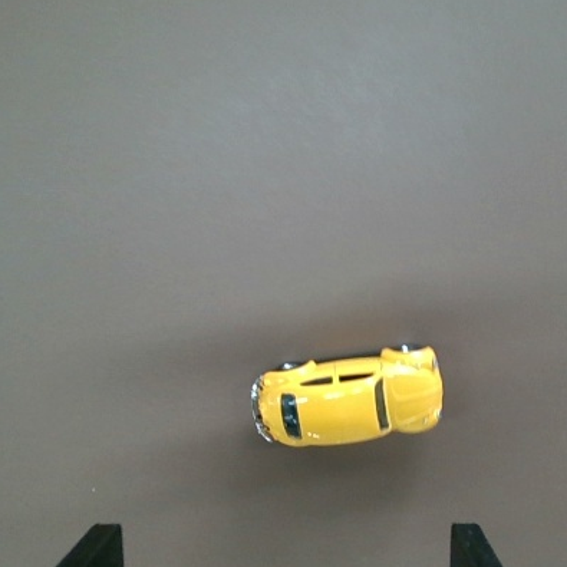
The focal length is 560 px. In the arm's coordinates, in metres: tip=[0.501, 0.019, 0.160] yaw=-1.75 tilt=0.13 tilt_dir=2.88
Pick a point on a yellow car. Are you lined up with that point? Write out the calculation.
Yellow car: at (352, 399)
Where the gripper would land: (306, 380)
Gap right in the picture ≈ 0.025 m
Gap up in the picture ≈ -0.008 m
Picture right, in the arm's axes = (cos(yaw), sin(yaw)) = (cos(-1.75), sin(-1.75)) = (-0.178, -0.984)
Picture up, in the arm's axes = (-sin(yaw), cos(yaw)) = (0.984, -0.178)
Move = gap right × picture right + gap up × picture up = 0.025 × (-0.178, -0.984) + (-0.008) × (0.984, -0.178) = (-0.012, -0.023) m
New position = tip + move = (0.501, 0.019) + (-0.012, -0.023) = (0.489, -0.004) m
Distance to move = √((-0.012)² + (-0.023)²) = 0.026 m
Lined up (within 0.02 m)? 0.026 ≥ 0.02, so no
